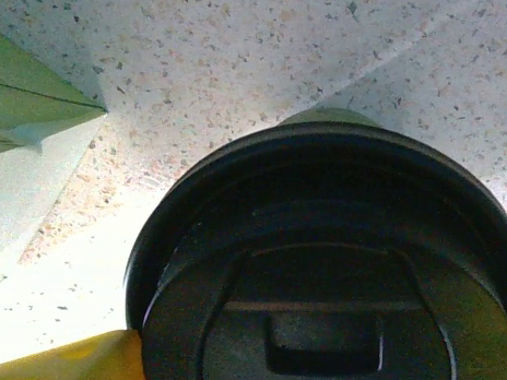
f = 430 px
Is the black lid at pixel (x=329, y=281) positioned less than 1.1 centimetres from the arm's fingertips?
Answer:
no
